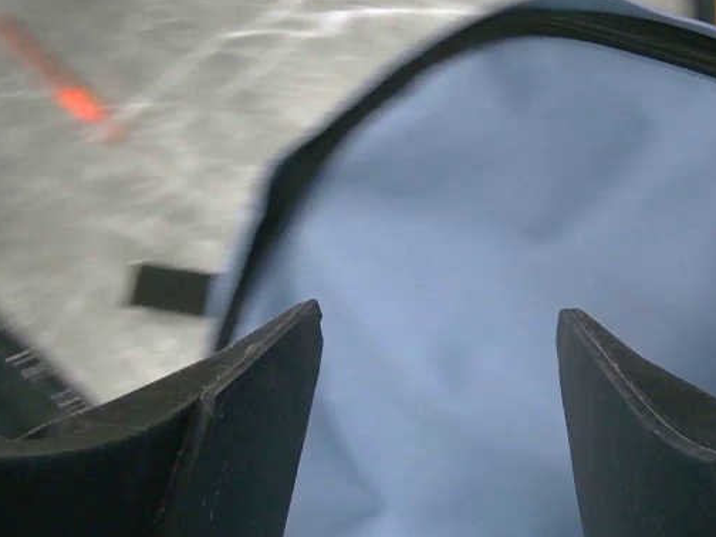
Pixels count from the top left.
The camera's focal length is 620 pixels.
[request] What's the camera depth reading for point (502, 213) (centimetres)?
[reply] 24.1 centimetres.
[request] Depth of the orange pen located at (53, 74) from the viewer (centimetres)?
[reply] 40.9 centimetres.
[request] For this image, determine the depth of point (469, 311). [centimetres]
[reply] 24.5 centimetres.
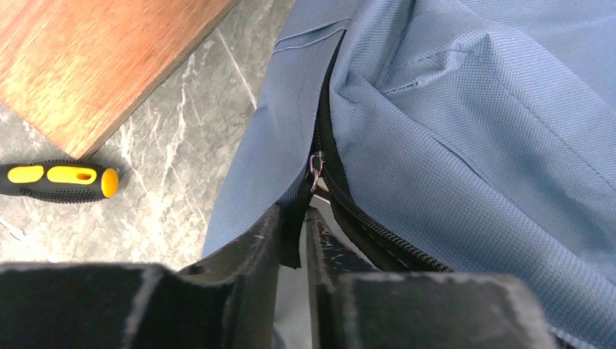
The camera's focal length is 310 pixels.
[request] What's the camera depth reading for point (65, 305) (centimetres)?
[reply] 3.1 centimetres.
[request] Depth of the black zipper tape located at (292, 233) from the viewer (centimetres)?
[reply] 13.7 centimetres.
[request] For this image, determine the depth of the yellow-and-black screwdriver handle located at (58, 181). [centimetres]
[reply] 20.5 centimetres.
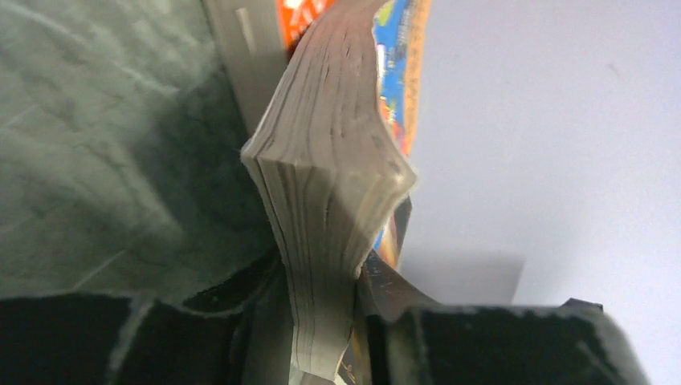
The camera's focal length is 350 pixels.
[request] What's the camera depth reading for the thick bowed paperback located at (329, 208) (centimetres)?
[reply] 8.1 centimetres.
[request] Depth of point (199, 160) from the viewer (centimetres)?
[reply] 12.1 centimetres.
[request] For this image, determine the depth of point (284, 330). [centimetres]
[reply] 10.5 centimetres.
